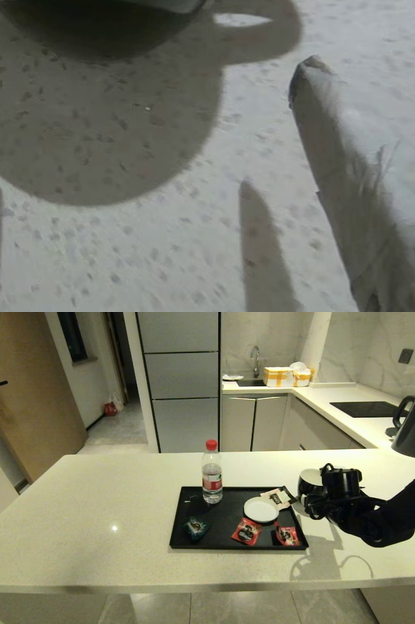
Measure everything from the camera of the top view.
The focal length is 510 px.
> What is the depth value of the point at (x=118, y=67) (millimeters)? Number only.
173
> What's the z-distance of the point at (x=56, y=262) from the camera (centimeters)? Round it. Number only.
15
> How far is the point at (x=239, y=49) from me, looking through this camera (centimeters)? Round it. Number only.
18
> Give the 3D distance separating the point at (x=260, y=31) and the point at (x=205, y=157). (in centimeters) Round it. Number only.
5
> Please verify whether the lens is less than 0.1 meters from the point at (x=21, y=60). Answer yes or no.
no
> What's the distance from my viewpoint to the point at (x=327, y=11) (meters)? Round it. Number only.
0.19
